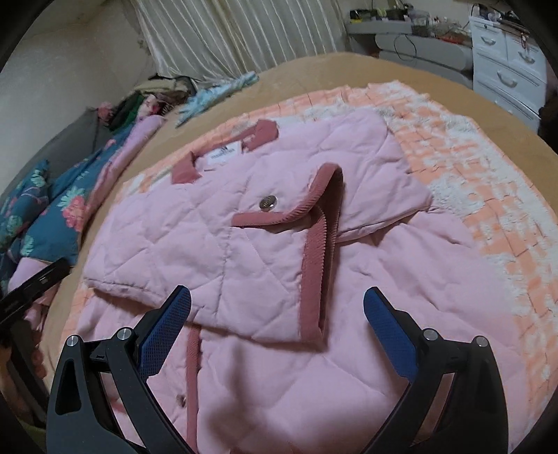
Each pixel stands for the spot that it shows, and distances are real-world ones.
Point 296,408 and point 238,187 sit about 20.3 cm from each other.
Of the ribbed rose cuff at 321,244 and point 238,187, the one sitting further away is point 238,187.
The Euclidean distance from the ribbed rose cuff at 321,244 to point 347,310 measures 5.3 cm.
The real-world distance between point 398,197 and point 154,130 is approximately 142.5 cm.
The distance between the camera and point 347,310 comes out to 14.3 cm.
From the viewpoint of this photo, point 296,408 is 10.5 cm away.
